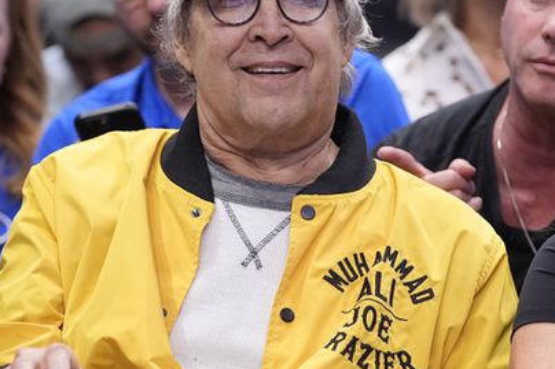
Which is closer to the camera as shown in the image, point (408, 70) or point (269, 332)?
point (269, 332)

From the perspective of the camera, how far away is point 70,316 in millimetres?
6585

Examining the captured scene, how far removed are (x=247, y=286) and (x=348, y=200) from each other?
263mm

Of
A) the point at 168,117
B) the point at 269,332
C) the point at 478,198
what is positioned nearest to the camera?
the point at 269,332

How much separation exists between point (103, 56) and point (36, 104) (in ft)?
4.14

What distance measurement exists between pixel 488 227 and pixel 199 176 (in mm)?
602

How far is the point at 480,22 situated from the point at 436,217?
3.51m

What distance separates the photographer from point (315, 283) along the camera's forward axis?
21.8ft

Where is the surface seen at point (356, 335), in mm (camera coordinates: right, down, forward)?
(146, 279, 6536)

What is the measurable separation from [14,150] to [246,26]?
3041 millimetres

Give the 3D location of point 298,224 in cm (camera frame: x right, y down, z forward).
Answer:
(4, 8, 672)

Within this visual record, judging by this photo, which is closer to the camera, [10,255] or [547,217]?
[10,255]

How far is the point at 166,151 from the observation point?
22.8 feet

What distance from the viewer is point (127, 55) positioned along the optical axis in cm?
1130

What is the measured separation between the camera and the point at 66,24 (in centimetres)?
1134

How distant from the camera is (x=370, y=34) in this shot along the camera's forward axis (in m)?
7.44

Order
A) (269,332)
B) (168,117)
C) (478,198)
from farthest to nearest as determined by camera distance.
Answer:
(168,117) > (478,198) > (269,332)

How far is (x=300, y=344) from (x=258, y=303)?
6.4 inches

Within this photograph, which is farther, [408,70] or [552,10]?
[408,70]

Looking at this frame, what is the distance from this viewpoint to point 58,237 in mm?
6692

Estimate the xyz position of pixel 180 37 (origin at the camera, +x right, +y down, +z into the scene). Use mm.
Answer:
(-196, -297, 7174)

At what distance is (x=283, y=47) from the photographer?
6855mm

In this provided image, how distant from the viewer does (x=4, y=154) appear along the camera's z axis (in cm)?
982
